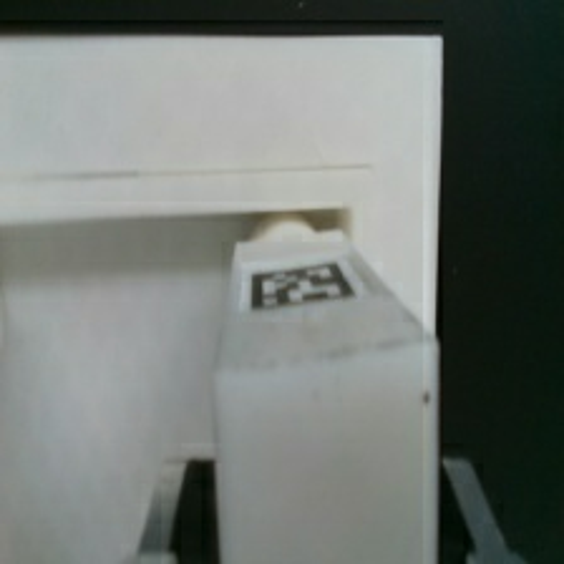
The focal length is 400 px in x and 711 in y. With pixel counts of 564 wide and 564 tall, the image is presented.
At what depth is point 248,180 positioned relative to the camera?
0.388ft

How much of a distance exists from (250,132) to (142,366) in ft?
0.23

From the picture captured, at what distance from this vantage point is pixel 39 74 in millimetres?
110

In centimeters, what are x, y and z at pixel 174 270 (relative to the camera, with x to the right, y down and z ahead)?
(-4.1, -0.1, 14.6)

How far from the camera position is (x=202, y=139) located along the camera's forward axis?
0.12 meters

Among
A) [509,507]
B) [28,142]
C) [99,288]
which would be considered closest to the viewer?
[28,142]

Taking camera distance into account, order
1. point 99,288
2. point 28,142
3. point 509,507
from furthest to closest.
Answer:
point 509,507
point 99,288
point 28,142

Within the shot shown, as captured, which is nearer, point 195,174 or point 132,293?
point 195,174

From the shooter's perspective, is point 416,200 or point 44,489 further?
point 44,489

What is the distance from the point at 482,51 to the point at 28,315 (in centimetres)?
17.3

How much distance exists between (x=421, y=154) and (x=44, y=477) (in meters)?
0.15

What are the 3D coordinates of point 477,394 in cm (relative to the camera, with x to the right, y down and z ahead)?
(7.9, 2.7, 16.4)

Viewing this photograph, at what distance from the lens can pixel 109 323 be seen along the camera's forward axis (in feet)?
0.48

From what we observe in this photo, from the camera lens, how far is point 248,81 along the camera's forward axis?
0.12 meters

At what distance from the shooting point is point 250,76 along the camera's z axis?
115 mm

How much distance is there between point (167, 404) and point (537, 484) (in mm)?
156

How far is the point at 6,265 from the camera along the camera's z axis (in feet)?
0.46

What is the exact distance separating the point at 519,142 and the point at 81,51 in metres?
0.15

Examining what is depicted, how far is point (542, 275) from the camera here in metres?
0.16

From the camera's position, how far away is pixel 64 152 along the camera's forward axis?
0.371 feet

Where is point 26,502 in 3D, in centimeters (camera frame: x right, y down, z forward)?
(-9.8, 4.8, 15.1)

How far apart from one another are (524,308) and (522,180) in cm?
2.9
